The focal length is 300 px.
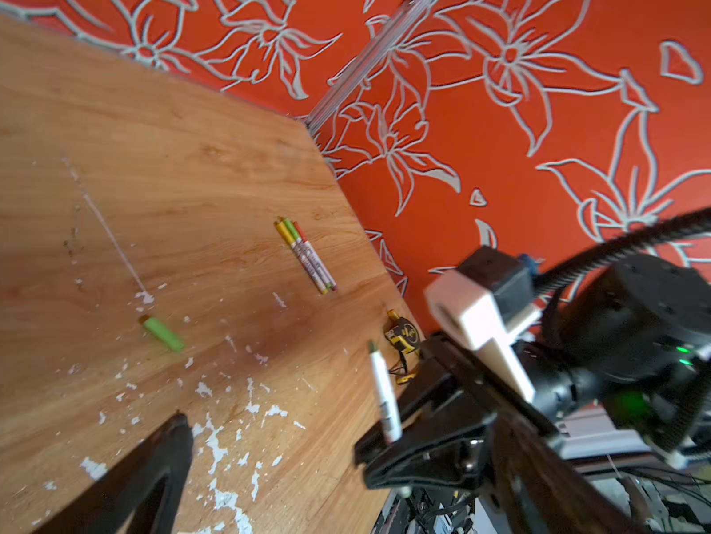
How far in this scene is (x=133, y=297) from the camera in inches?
11.48

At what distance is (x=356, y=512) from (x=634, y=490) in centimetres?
112.5

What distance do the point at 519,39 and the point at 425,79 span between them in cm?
19.6

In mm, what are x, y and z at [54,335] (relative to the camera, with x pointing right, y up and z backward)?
(-249, -53, -234)

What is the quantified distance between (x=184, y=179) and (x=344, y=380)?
0.36m

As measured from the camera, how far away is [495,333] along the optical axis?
16.5 cm

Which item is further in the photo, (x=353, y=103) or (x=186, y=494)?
(x=353, y=103)

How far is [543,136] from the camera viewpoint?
643 millimetres

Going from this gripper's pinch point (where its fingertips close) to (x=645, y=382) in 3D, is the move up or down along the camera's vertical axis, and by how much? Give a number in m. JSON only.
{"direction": "down", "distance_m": 0.029}

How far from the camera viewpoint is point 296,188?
62.5 centimetres

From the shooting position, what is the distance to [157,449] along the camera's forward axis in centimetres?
7.2

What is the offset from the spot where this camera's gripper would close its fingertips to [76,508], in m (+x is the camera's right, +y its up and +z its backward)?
(-0.048, 0.004, 0.039)

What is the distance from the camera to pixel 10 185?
0.25m

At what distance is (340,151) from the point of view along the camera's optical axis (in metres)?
0.86

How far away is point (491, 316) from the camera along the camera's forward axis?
0.527 feet

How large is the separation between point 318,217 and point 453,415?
50.1cm

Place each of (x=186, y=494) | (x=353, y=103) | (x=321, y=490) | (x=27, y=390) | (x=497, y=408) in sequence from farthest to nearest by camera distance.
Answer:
(x=353, y=103) → (x=321, y=490) → (x=186, y=494) → (x=27, y=390) → (x=497, y=408)

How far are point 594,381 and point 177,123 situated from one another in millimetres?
575

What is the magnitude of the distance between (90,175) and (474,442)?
17.01 inches

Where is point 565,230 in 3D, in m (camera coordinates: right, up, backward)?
(0.437, 0.073, -0.654)

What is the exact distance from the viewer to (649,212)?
59.1cm

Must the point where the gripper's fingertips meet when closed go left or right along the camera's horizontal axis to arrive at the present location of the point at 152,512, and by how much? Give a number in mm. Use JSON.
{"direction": "left", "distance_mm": 40}

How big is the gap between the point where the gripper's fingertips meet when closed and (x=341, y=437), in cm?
36.0

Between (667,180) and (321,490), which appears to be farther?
(667,180)

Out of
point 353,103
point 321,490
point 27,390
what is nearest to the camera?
point 27,390

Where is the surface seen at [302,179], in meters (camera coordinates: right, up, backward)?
(-0.121, 0.185, -0.662)

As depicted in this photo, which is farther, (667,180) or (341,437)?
(667,180)
